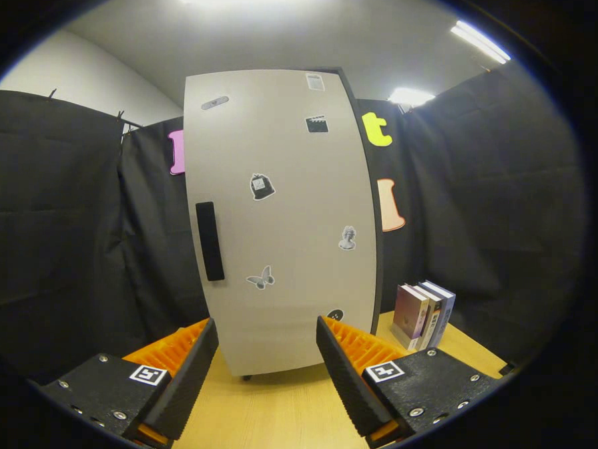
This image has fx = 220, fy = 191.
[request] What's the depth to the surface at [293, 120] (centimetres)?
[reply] 35.8 centimetres
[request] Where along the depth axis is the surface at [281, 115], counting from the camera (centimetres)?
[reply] 35.2 centimetres
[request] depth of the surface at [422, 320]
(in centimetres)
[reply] 53.6 centimetres
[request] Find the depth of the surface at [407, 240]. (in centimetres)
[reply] 114.4 centimetres
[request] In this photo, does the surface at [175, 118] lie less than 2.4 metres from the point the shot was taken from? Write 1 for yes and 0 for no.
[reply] 1
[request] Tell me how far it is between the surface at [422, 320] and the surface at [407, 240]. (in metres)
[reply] 0.688 metres
